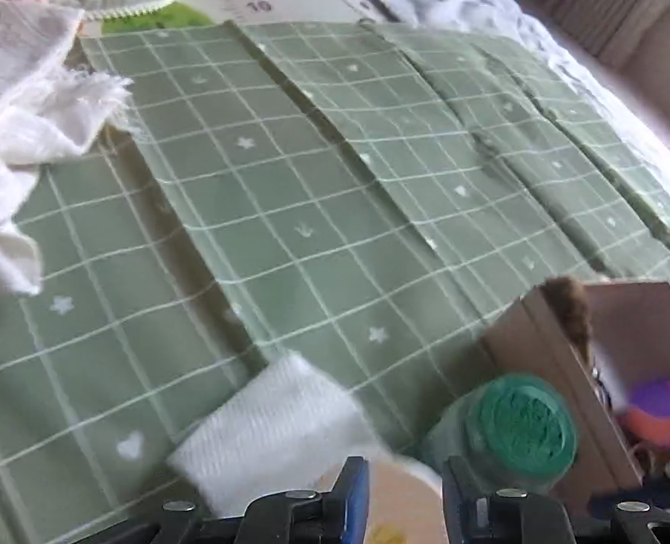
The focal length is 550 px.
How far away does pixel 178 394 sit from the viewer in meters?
0.303

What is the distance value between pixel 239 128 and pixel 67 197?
0.546 ft

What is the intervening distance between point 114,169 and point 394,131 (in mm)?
282

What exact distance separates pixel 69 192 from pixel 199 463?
223 mm

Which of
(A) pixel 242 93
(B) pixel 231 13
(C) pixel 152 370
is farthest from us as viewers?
(B) pixel 231 13

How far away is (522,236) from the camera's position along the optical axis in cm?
51.8

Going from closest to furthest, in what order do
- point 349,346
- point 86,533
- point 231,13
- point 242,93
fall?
1. point 86,533
2. point 349,346
3. point 242,93
4. point 231,13

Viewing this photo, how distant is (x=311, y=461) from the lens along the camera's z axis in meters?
0.284

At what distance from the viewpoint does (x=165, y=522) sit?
0.083 meters

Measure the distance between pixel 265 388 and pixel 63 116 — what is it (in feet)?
0.826

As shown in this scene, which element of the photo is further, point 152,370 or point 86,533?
point 152,370

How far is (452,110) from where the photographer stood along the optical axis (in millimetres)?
628

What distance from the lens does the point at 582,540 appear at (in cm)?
7.7

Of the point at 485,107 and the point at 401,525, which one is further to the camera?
the point at 485,107

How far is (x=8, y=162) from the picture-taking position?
31.4cm

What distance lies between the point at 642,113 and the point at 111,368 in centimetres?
158.4

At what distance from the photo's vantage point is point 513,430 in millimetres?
279

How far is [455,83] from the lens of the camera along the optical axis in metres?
0.671

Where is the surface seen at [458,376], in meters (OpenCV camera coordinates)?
(0.088, 0.074, 0.383)

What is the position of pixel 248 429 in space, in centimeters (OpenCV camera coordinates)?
(-4.6, 8.1, 28.1)

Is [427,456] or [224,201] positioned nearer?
[427,456]

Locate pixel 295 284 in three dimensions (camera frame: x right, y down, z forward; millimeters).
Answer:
(-27, 8, 385)

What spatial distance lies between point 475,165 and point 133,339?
1.312 feet
